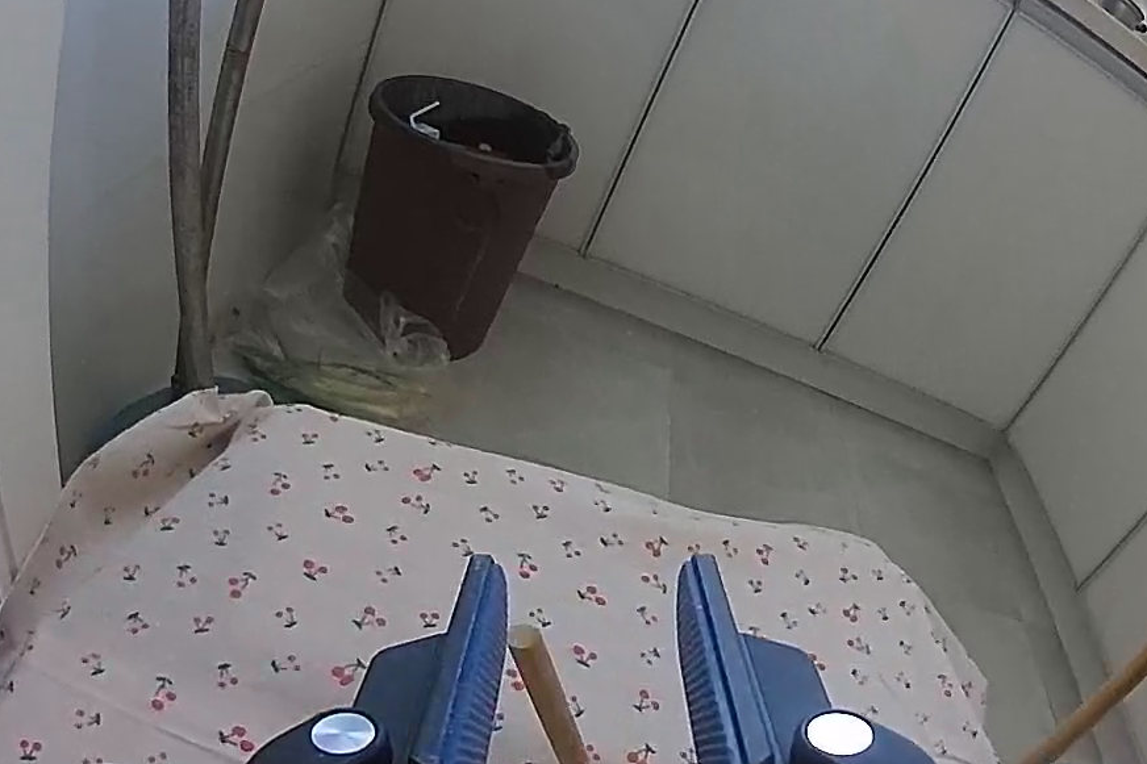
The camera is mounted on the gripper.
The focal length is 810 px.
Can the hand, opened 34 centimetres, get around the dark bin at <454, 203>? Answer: Yes.
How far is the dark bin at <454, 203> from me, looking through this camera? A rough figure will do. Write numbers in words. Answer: Eighty-seven centimetres.
